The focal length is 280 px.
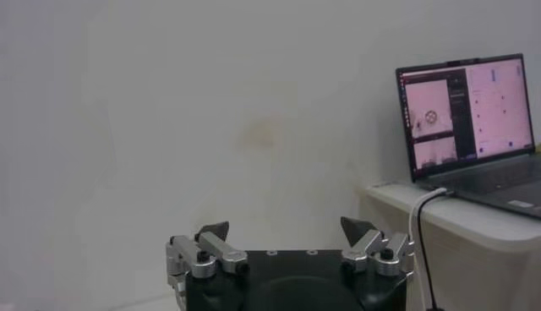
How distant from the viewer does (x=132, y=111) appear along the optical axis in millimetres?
569

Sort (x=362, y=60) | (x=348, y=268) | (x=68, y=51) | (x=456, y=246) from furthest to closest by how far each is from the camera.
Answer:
(x=456, y=246) → (x=362, y=60) → (x=68, y=51) → (x=348, y=268)

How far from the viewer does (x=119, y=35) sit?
55.2 cm

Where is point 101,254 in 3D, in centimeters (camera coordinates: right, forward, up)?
(-35.9, 58.0, -19.7)

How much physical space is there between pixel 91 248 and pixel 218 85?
0.433 m

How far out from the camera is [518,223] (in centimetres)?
37.7

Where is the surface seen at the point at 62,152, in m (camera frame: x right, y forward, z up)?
(-0.420, 0.549, 0.017)

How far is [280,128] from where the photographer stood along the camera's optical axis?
2.085 ft

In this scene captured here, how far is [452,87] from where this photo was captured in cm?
63.0

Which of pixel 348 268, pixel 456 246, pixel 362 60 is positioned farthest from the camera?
pixel 456 246

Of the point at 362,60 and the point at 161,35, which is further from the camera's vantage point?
the point at 362,60

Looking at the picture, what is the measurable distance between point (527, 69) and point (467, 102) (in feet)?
1.049

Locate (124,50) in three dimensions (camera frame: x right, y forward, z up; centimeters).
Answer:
(-29.8, 55.6, 22.3)

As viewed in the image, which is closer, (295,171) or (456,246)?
(295,171)

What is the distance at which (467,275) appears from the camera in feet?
2.512

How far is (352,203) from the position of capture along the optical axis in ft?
2.259

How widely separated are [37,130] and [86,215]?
191mm

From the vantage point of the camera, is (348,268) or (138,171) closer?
(348,268)

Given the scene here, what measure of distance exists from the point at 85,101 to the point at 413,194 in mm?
684

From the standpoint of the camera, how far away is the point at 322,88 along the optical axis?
2.129ft

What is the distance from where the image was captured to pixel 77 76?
543 mm

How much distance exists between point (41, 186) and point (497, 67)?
104.2 centimetres

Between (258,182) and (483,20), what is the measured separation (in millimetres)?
731
